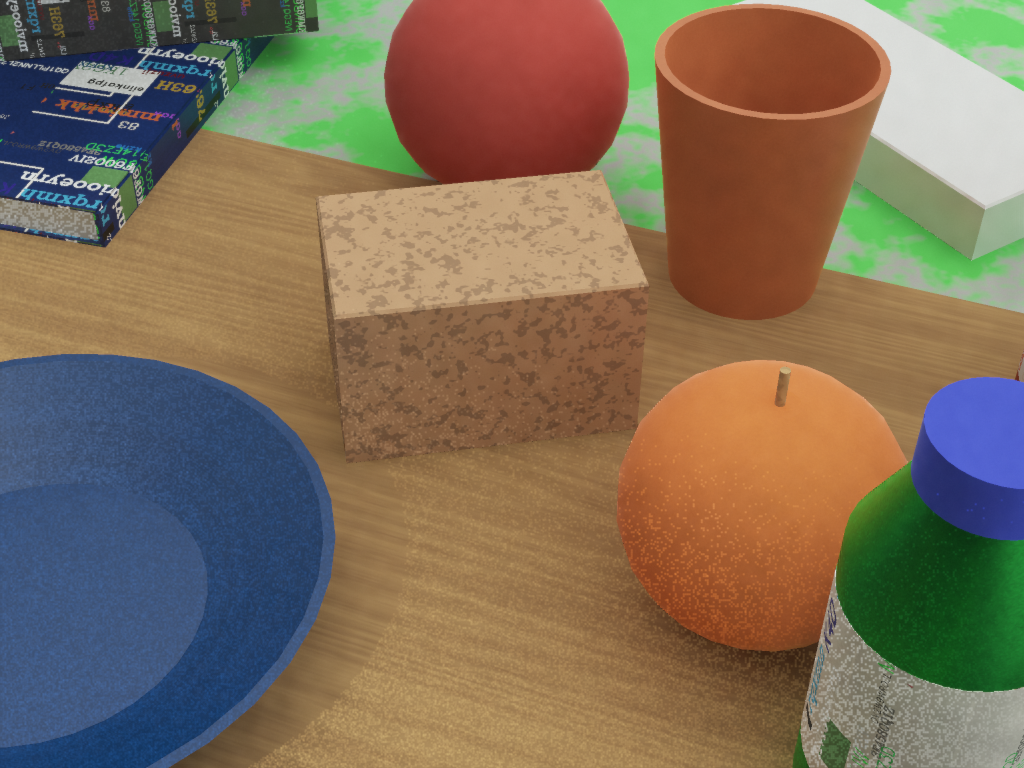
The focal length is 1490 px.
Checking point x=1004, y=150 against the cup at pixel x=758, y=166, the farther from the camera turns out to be point x=1004, y=150.
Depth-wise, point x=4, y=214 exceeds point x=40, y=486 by 4 inches.
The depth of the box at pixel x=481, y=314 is 16 inches.
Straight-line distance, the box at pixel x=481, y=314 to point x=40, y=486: 5 inches.
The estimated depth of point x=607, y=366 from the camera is 16 inches.
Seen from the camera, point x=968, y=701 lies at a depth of 11 inches.
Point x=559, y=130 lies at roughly 19 inches from the camera.
